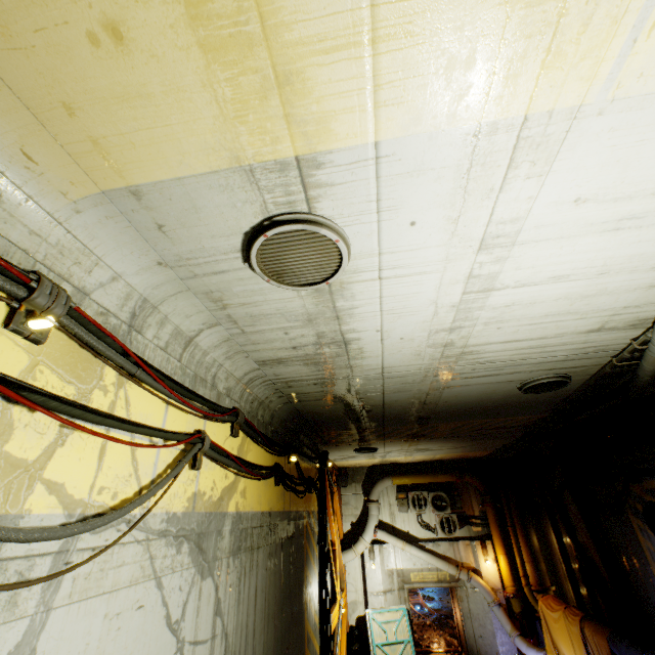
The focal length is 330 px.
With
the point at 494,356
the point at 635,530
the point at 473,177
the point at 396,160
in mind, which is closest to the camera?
the point at 396,160

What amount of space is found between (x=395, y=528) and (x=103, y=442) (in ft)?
49.0

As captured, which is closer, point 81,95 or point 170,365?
point 81,95

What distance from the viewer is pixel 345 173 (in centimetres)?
206

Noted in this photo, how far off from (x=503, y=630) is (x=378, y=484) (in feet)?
20.8

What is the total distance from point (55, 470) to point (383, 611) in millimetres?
14782

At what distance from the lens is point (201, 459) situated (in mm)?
3428

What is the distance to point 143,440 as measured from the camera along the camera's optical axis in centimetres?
278

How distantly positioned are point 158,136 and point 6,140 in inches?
30.1

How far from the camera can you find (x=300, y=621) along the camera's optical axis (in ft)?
21.5

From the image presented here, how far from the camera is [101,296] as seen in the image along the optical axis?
98.0 inches

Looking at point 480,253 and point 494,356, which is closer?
point 480,253

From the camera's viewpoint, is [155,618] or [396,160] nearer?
[396,160]

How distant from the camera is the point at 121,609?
2.35 meters

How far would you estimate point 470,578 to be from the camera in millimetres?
12477

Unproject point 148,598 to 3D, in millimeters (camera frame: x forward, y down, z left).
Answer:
(2625, 2170, 1431)

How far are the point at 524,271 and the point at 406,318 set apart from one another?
47.6 inches

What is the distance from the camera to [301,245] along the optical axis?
8.21 ft

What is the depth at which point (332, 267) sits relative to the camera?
275 cm

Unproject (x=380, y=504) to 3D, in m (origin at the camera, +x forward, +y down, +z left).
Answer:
(14.27, 7.69, -2.30)

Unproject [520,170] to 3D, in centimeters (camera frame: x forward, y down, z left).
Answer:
(210, -101, -124)

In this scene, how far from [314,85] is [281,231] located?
0.94 metres

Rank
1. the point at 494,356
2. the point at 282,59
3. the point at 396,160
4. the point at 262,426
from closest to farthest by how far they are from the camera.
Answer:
1. the point at 282,59
2. the point at 396,160
3. the point at 494,356
4. the point at 262,426
